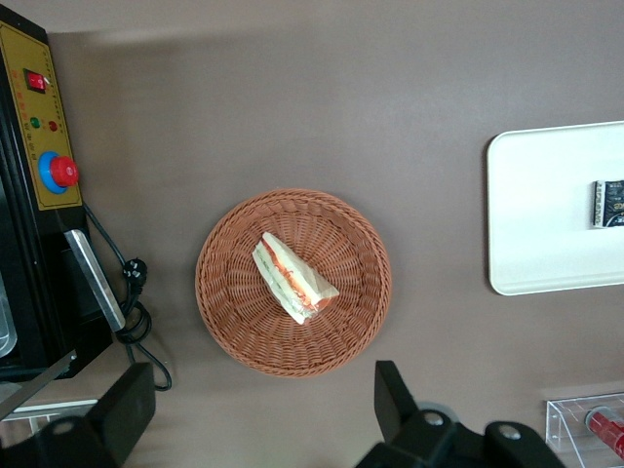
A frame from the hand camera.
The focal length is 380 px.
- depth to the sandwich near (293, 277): 52.7 centimeters
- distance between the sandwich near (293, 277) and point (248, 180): 17.6 centimeters
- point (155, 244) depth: 60.6 centimeters
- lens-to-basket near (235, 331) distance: 60.4 centimeters
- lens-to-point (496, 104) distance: 58.4 centimeters
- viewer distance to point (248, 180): 59.3 centimeters
